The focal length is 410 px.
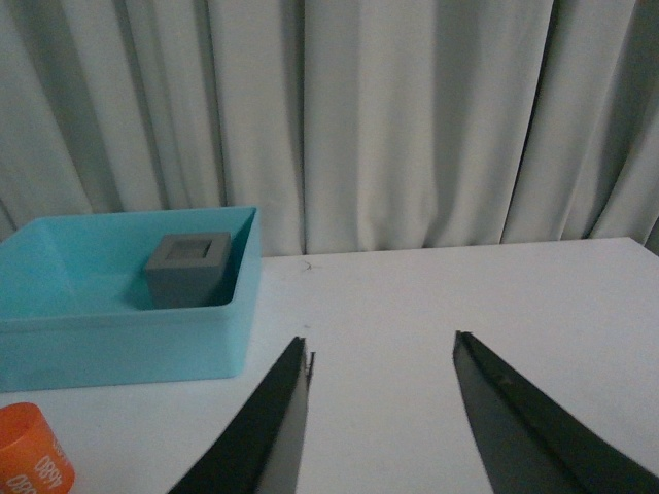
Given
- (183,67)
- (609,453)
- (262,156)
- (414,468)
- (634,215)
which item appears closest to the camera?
(609,453)

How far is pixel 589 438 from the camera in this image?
0.065 m

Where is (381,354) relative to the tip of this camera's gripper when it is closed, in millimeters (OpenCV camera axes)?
(52, 97, 376)

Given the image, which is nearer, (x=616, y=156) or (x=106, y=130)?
(x=106, y=130)

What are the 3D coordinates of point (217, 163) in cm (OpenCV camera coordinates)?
(-16.1, -12.7, 58.6)

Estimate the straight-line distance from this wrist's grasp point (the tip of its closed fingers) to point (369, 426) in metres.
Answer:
0.329

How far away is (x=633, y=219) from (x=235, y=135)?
2.127 feet

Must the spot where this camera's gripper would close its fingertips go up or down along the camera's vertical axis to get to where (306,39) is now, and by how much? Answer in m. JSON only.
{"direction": "up", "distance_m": 0.279}

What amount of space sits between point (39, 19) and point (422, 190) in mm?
544

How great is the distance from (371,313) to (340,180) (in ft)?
0.644

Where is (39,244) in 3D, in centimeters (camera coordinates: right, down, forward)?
(-41.4, -1.1, 57.9)

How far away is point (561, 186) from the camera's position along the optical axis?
0.619 m

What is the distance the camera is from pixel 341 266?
644 mm

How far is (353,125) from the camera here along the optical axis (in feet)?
1.783

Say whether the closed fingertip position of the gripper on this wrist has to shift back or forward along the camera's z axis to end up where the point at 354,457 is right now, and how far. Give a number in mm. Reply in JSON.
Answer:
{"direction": "forward", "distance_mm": 266}

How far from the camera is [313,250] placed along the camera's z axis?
674mm

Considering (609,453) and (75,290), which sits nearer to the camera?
(609,453)

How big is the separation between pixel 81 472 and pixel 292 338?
244mm

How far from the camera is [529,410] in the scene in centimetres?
7.1

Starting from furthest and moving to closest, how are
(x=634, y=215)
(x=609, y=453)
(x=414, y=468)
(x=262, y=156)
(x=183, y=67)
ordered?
(x=634, y=215) → (x=262, y=156) → (x=183, y=67) → (x=414, y=468) → (x=609, y=453)

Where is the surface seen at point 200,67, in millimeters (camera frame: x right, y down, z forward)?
(-161, -229, 505)

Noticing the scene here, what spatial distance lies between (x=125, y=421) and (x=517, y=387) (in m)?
0.431

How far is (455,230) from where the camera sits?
2.184 feet

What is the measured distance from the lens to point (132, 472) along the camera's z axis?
1.177ft

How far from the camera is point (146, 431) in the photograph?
0.396 m

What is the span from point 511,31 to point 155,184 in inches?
20.24

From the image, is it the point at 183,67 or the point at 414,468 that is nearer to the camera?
the point at 414,468
